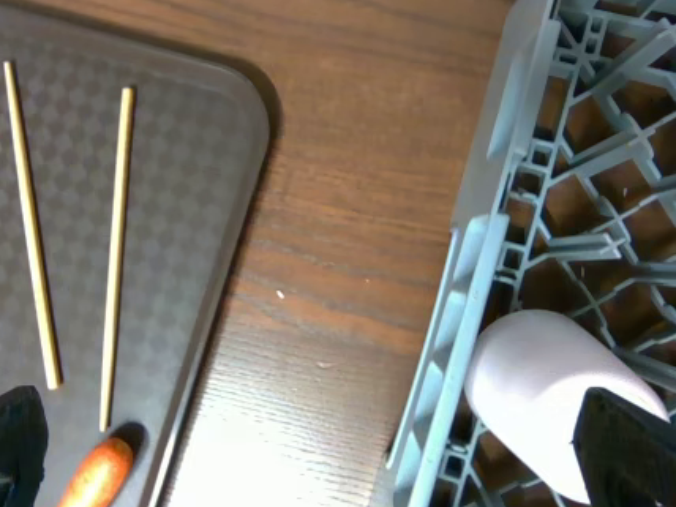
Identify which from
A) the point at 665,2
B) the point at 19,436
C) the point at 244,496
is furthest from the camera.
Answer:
the point at 244,496

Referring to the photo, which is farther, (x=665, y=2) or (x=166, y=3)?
(x=166, y=3)

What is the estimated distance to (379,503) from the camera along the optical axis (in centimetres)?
33.3

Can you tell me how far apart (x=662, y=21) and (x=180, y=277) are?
31.3cm

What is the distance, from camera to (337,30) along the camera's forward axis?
13.86 inches

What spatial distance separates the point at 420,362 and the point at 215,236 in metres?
0.16

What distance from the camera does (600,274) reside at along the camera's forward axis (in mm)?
326

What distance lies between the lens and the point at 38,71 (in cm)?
36.6

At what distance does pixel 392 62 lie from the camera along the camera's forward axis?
348mm

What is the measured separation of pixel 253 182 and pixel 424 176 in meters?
0.12

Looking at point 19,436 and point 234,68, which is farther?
point 234,68

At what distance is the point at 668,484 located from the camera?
6.5cm

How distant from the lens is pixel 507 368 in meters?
0.24

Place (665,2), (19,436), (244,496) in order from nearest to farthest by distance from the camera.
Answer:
(19,436)
(665,2)
(244,496)

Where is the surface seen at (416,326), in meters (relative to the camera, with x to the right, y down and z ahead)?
(0.052, 0.048, 0.343)

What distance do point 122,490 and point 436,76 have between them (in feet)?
1.17

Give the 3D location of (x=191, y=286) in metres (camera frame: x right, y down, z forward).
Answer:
(-0.101, 0.023, 0.353)

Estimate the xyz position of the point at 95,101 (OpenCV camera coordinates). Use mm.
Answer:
(-176, -110, 362)

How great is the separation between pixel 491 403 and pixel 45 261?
12.37 inches

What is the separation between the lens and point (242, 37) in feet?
1.17

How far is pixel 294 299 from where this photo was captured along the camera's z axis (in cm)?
35.0

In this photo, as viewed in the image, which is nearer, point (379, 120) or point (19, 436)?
point (19, 436)

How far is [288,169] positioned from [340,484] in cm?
21.5
